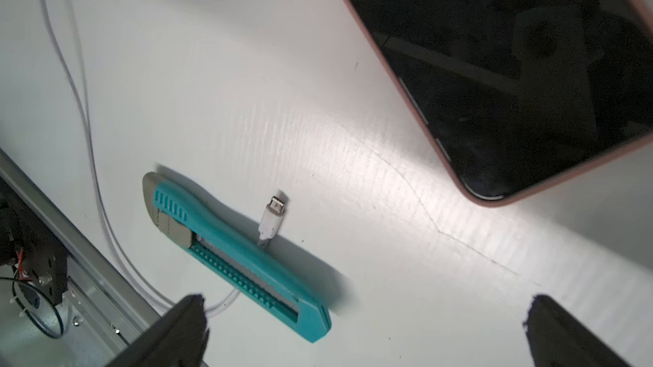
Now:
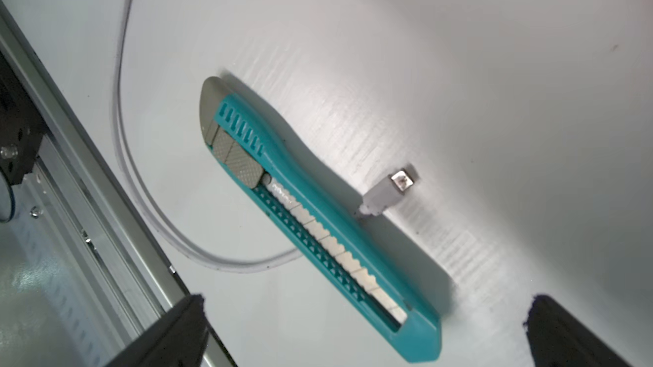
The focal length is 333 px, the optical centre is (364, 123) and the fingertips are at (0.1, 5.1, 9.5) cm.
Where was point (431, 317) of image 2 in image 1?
[312, 300]
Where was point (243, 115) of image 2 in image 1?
[170, 194]
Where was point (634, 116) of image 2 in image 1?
[381, 106]
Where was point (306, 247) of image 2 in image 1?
[230, 279]
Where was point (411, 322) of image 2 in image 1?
[303, 310]
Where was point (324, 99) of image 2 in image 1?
[214, 160]
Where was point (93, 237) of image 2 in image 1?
[118, 326]
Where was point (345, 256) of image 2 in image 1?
[257, 276]
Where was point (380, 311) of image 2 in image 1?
[286, 310]
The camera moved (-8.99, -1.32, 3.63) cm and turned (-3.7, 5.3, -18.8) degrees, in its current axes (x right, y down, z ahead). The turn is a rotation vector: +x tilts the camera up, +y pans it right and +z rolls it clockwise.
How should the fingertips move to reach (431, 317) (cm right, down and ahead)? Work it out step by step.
Match in image 1: (312, 300)
Lens distortion: small
Without the rotation = (312, 300) rotated by (3.7, -5.3, 18.8) degrees = (231, 247)
Disparity in x = 231 - 431 = -200 px
Pixels from centre = 231 - 364 = -133 px
Depth = (focal length * move right - pixels from centre * move ahead) / disparity = (333 * (-8.99) - (-133) * 3.63) / (-200) = (-2993.67 - (-482.79)) / (-200) = -2510.88 / (-200) = 12.6 cm
Right of the camera: about 2.6 cm
Down from the camera: about 6.9 cm
Offset = (right, down, depth) - fingertips = (2.6, 6.9, 12.6) - (0.1, 5.1, 9.5) = (2.5, 1.8, 3.1) cm
Would closing now pinch that exact spot? no
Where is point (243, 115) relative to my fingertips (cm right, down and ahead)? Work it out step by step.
Match in image 1: (170, 194)
Lens distortion: small
Without the rotation = (170, 194) rotated by (3.7, -5.3, 18.8) degrees = (118, 101)
Disparity in x = 118 - 243 = -125 px
Pixels from centre = 118 - 364 = -246 px
Depth = (focal length * move right - pixels from centre * move ahead) / disparity = (333 * (-8.99) - (-246) * 3.63) / (-125) = (-2993.67 - (-892.98)) / (-125) = -2100.69 / (-125) = 16.8 cm
Right of the camera = (x - centre x) * depth / focal length = (243 - 364) * 16.8 / 333 = -6.1 cm
Down from the camera = (y - centre y) * depth / focal length = (115 - 123) * 16.8 / 333 = -0.4 cm
Offset = (right, down, depth) - fingertips = (-6.1, -0.4, 16.8) - (0.1, 5.1, 9.5) = (-6.2, -5.5, 7.3) cm
Would closing now pinch that exact spot? no
